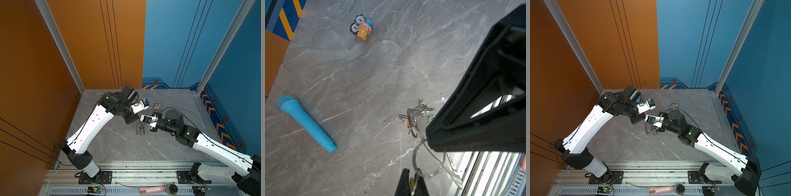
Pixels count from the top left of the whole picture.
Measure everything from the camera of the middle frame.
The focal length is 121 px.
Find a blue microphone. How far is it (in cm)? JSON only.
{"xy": [306, 123], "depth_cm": 38.9}
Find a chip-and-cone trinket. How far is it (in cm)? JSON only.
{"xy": [362, 27], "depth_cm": 37.7}
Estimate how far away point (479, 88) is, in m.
0.079
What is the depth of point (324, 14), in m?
0.431
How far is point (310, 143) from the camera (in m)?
0.421
